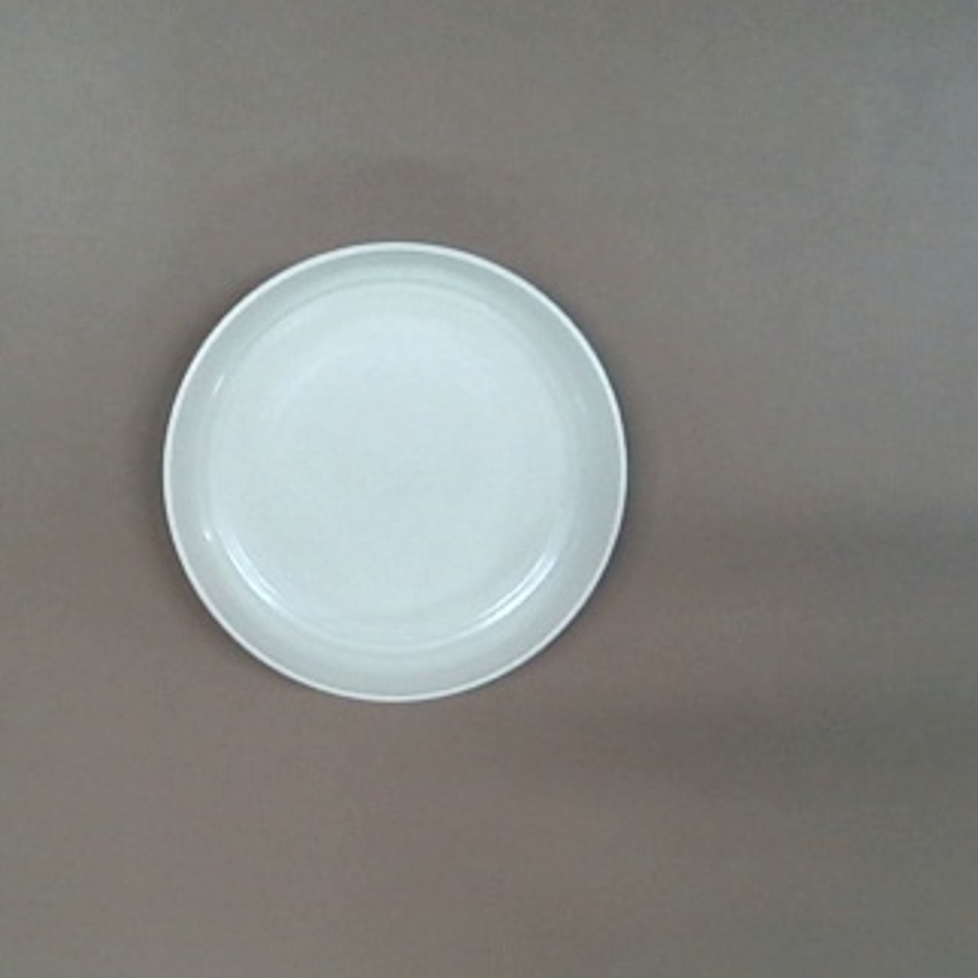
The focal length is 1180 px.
### Quick check: width of the plate? In m, please.
Around 0.197 m

### What's the depth to the plate? In m, please.
Around 0.518 m

